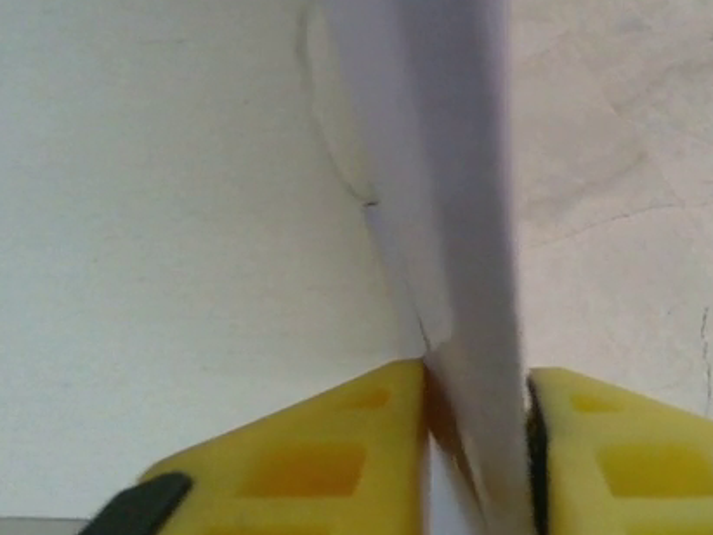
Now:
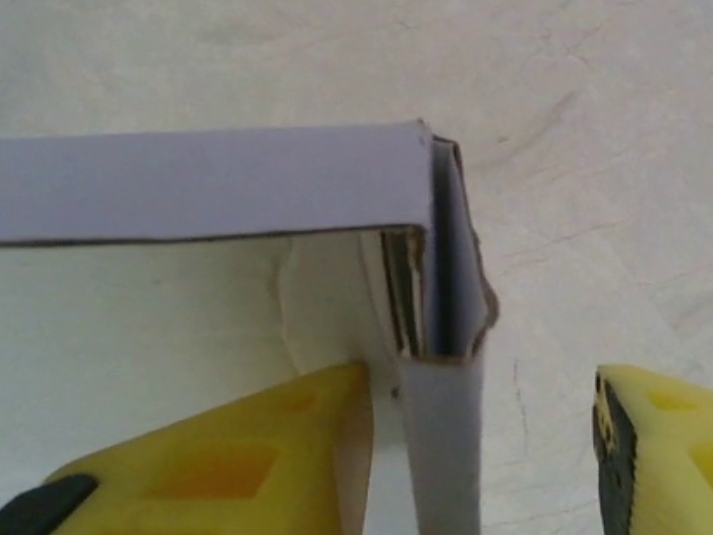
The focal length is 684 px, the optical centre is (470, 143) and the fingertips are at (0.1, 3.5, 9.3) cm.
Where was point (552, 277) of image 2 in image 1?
out of view
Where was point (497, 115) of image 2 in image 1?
out of view
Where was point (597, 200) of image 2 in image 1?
out of view
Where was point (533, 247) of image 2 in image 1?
out of view
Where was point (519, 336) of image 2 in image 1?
[712, 280]
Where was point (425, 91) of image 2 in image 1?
out of view
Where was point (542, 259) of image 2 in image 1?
out of view
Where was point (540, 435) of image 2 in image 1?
out of view
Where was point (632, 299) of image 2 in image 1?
out of view
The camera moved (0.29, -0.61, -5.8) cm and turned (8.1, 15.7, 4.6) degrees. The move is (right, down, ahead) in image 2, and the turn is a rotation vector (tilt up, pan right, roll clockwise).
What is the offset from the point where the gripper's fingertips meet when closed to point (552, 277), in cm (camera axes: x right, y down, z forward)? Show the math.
In image 1: out of view, so can't triangulate
Estimated depth ≈ 34.4 cm
Right of the camera = (x - centre x) * depth / focal length = (552 - 470) * 34.4 / 684 = 4.1 cm
Down from the camera = (y - centre y) * depth / focal length = (277 - 143) * 34.4 / 684 = 6.7 cm
From the fingertips = (right, down, depth) - fingertips = (4.1, 6.7, 34.4) - (0.1, 3.5, 9.3) = (4.0, 3.2, 25.1) cm
Between the fingers? no
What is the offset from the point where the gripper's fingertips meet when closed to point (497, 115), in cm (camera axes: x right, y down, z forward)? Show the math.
In image 1: out of view, so can't triangulate
Estimated depth ≈ 35.3 cm
Right of the camera = (x - centre x) * depth / focal length = (497 - 470) * 35.3 / 684 = 1.4 cm
Down from the camera = (y - centre y) * depth / focal length = (115 - 143) * 35.3 / 684 = -1.4 cm
From the fingertips = (right, down, depth) - fingertips = (1.4, -1.4, 35.3) - (0.1, 3.5, 9.3) = (1.3, -4.9, 26.0) cm
Between the fingers? no
